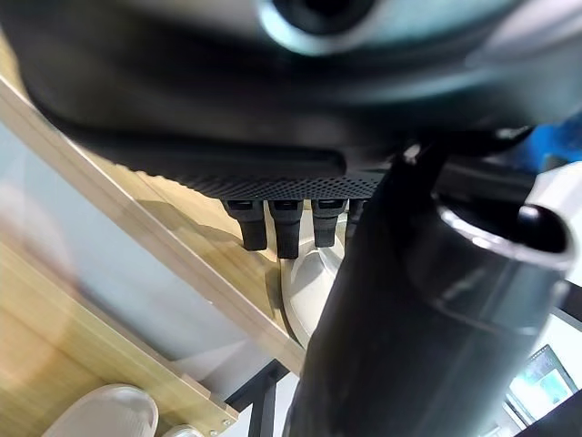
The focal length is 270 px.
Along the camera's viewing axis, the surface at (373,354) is 6.3 cm out.
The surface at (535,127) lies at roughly 5.3 cm from the camera.
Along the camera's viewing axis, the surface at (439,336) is 5.6 cm out.
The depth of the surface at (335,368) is 7.0 cm.
